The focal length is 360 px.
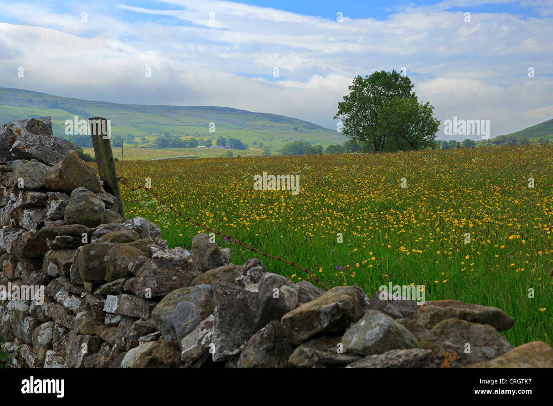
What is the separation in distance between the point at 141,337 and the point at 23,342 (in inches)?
152

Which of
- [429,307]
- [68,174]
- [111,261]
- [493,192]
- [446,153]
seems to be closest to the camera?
[429,307]

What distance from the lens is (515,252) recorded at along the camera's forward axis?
5.09 meters

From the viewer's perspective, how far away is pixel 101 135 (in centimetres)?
573

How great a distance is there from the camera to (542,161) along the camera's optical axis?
14672 millimetres

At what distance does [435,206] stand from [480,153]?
12.4 metres

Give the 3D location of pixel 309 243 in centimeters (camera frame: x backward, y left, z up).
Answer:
(-572, -52, -63)

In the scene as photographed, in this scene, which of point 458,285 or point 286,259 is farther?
point 286,259

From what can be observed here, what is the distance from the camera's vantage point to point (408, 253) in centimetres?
511

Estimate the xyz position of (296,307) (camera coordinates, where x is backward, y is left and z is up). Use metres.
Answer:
(-2.57, -0.14, -0.74)

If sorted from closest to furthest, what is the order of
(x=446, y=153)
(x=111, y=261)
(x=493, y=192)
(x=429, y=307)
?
(x=429, y=307) < (x=111, y=261) < (x=493, y=192) < (x=446, y=153)

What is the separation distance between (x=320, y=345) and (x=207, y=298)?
43.1 inches

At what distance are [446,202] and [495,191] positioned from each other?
2.19 metres

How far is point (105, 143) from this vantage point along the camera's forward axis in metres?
5.80

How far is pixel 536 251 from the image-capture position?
5230mm

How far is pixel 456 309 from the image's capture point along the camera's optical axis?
2.17 metres

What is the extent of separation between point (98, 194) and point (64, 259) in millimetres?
1342

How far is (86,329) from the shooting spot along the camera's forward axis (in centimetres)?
390

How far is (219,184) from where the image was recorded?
14.4 meters

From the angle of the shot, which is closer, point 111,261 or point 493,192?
point 111,261

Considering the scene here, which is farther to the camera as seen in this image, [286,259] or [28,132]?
[28,132]

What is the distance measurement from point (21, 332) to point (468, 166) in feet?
50.9

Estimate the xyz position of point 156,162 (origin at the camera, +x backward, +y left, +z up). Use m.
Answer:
(-35.78, 11.88, 3.97)
